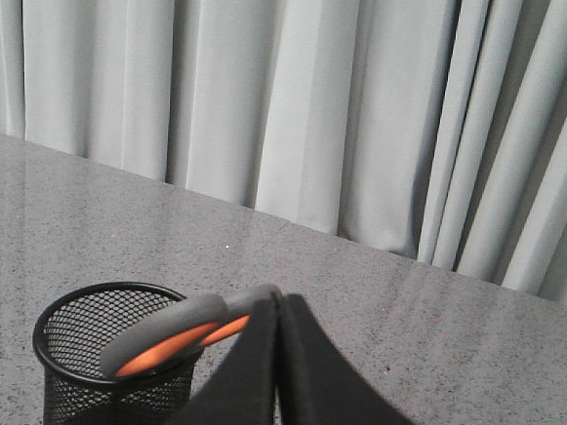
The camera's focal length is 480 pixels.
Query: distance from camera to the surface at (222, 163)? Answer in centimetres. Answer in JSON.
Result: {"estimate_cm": 72.7}
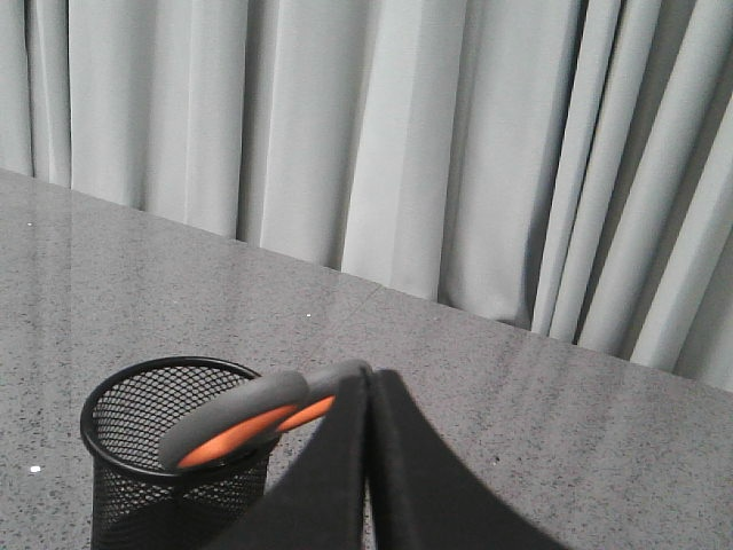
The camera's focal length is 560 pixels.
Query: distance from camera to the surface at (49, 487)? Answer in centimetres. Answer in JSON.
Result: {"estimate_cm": 32.7}
